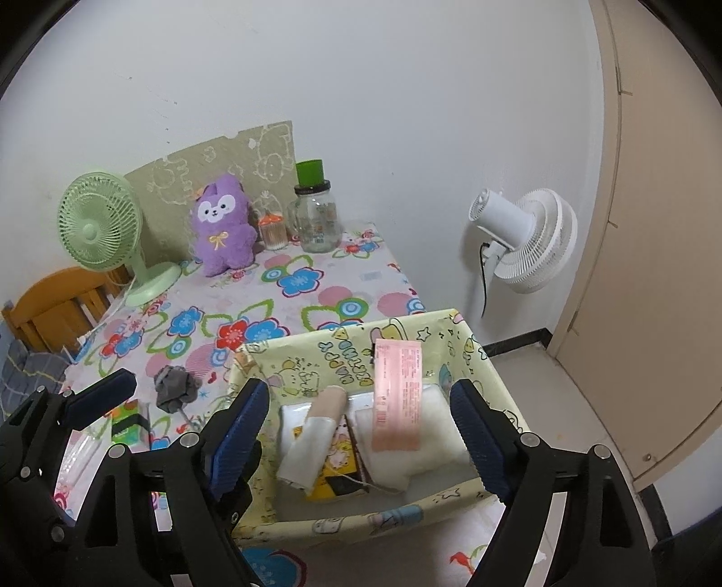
distance from camera to the spot at column 196, row 407	0.282 m
depth to the spot at column 193, row 176	0.523 m
estimated depth of the spot at column 332, row 234	0.546 m
range to the spot at column 132, row 203	0.364 m
